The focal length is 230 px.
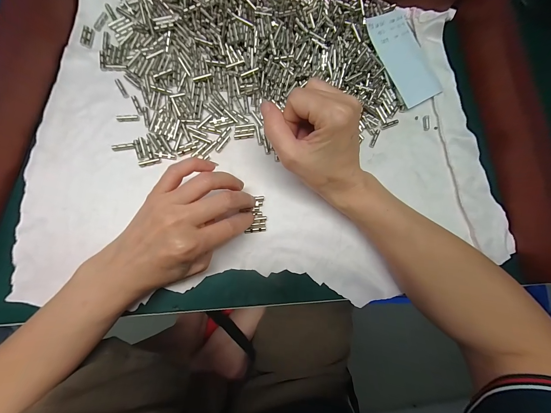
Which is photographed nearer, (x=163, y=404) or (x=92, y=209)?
(x=163, y=404)

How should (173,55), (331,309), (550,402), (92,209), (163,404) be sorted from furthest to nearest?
1. (331,309)
2. (173,55)
3. (92,209)
4. (163,404)
5. (550,402)

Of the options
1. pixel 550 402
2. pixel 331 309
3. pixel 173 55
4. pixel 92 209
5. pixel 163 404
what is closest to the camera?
pixel 550 402

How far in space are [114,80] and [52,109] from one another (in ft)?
0.219

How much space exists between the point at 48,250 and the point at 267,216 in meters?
0.200

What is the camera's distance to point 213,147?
23.5cm

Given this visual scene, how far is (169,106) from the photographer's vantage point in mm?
234

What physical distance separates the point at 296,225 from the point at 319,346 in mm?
287

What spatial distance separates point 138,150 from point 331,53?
220 mm

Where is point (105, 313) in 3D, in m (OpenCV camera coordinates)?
(-0.127, 0.080, 0.173)

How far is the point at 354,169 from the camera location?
7.50 inches

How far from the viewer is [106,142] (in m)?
0.229

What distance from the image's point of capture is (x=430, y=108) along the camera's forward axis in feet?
0.852

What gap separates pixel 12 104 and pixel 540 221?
1.656ft

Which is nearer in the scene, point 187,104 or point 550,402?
point 550,402

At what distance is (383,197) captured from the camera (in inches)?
7.84

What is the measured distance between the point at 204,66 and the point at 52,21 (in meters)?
0.148

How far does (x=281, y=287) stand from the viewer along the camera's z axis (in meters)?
0.223

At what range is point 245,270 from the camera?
0.727 feet

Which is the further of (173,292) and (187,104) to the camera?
(187,104)

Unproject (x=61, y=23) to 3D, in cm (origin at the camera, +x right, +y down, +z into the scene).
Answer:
(-21.5, -18.4, 23.3)

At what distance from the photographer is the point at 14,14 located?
0.663ft

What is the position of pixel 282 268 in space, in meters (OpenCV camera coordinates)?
(0.007, 0.060, 0.225)
